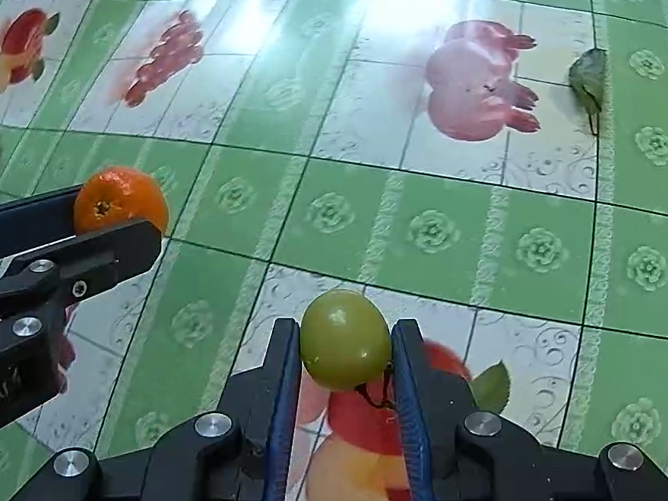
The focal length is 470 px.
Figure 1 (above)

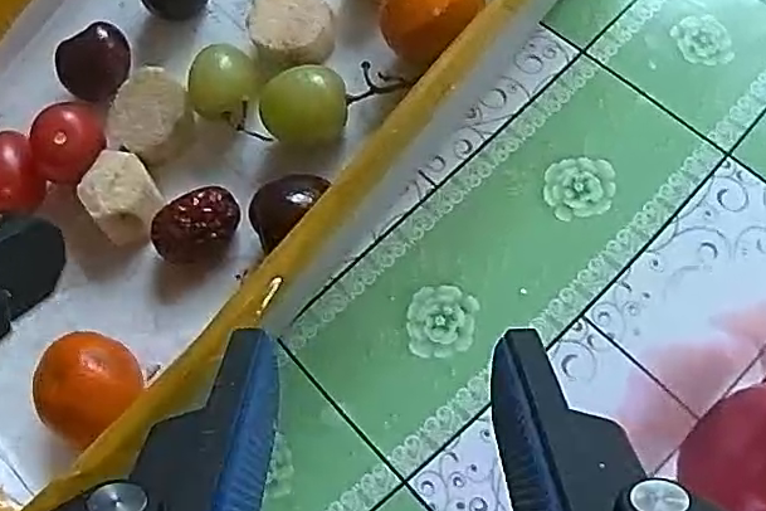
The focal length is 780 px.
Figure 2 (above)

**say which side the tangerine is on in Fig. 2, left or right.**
left

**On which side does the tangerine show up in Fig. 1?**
left

